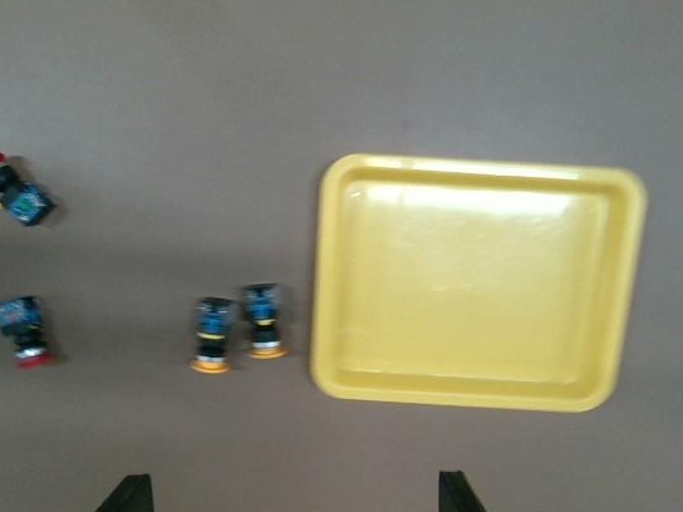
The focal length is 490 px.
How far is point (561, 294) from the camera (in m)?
0.540
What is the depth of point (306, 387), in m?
0.571
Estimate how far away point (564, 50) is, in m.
0.493
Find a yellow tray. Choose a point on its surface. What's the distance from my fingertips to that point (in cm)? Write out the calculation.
Where the fingertips would meet: at (296, 480), depth ≈ 16.4 cm
Yellow tray: at (473, 279), depth ≈ 54.0 cm
Forward = object depth − fingertip depth = 54.0 − 16.4 = 37.6 cm
Right of the fingertips ≈ 17.3 cm
Down from the fingertips ≈ -8.6 cm
Straight-line distance = √(forward² + right² + down²) = √(37.6² + 17.3² + (-8.6)²) = 42.3 cm
